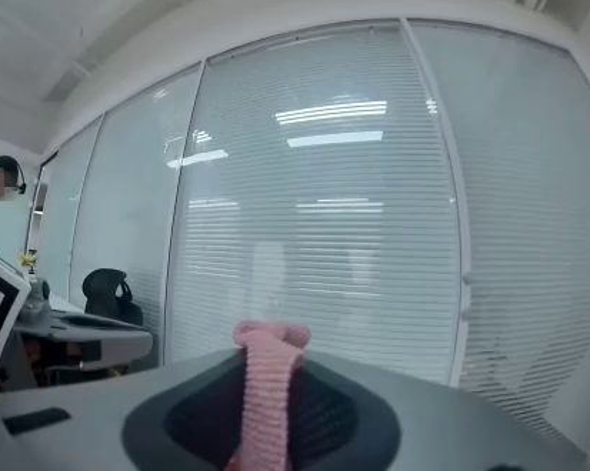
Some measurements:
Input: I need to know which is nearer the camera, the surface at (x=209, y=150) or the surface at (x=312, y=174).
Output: It looks like the surface at (x=312, y=174) is nearer.
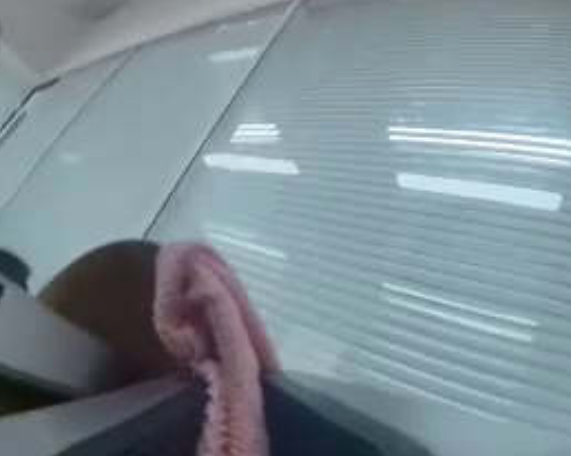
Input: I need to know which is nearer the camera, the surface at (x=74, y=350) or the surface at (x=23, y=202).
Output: It looks like the surface at (x=74, y=350) is nearer.
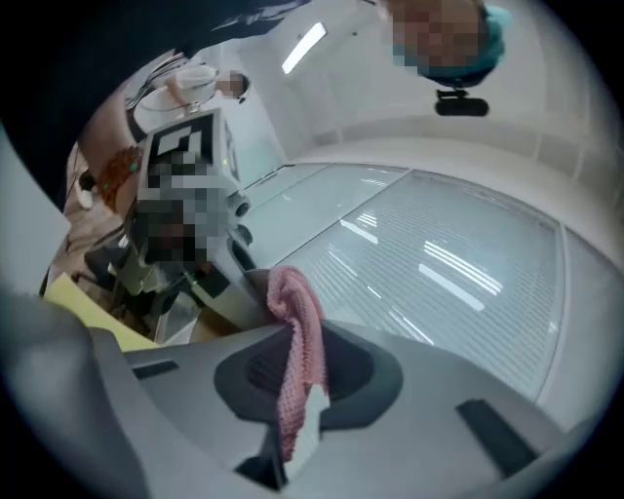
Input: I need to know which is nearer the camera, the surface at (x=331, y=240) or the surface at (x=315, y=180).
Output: It looks like the surface at (x=331, y=240) is nearer.
